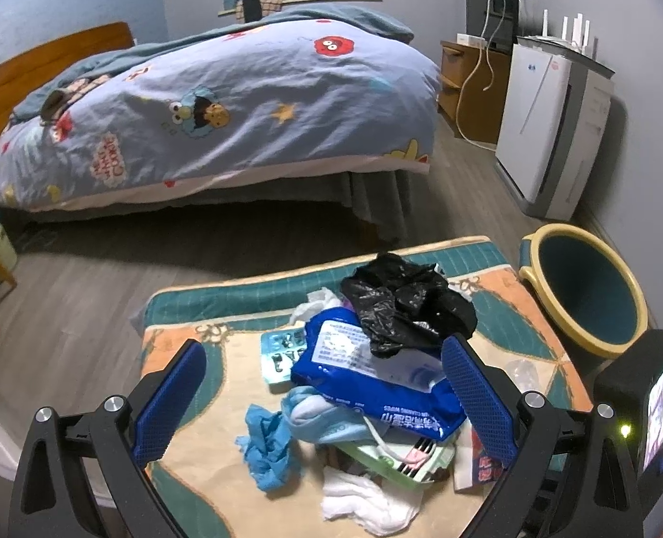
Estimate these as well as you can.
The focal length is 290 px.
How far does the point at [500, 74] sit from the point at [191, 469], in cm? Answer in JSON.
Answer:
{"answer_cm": 162.0}
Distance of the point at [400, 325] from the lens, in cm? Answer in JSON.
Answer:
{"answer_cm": 21.2}
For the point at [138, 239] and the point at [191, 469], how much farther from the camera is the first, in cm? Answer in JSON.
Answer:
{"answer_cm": 60.3}
